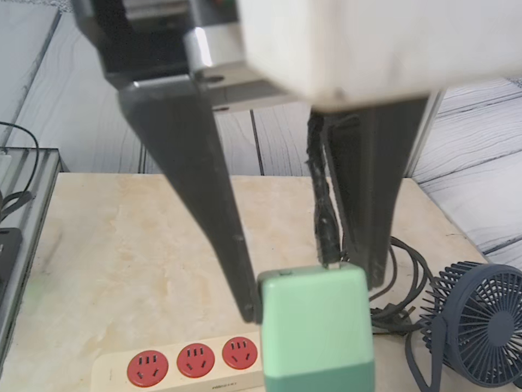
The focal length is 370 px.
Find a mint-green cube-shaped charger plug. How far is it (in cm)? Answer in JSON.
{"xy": [319, 353], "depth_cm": 13.0}
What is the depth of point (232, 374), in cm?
36.7
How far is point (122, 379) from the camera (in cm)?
34.0
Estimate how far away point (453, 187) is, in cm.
72.7
